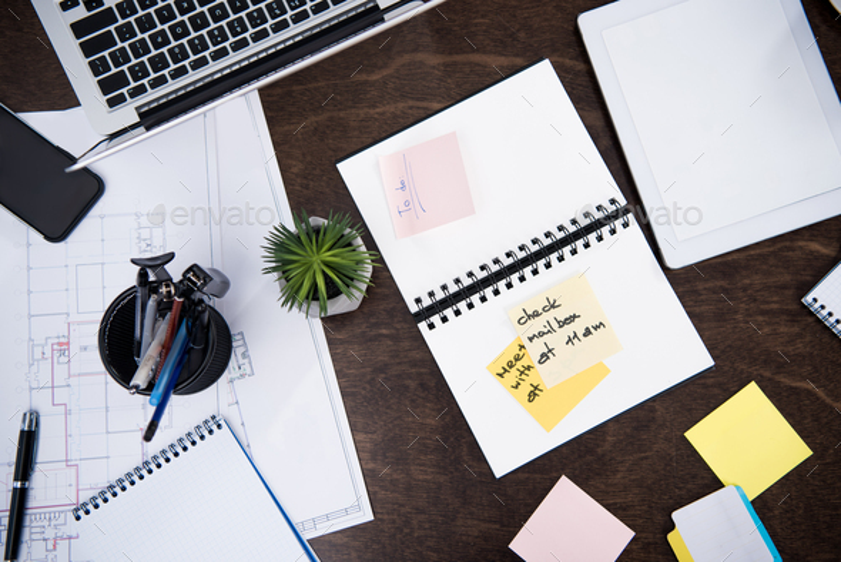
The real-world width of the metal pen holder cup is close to 4 inches.
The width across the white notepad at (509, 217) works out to 8 inches.
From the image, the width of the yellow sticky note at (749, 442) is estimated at 3 inches.
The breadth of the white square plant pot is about 3 inches.
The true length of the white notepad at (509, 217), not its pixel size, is 12 inches.
